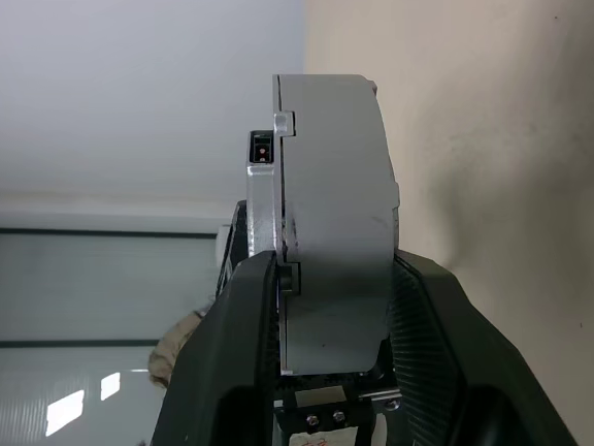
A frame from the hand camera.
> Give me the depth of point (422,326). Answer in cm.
About 7.4 cm.
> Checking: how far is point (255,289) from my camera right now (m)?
Somewhere near 0.074 m.
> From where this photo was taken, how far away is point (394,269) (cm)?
That's 8.8 cm.
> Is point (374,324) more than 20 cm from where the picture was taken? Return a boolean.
false
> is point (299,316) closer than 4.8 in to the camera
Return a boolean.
true
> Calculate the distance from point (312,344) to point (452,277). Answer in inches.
Roughly 1.5 in in a straight line.
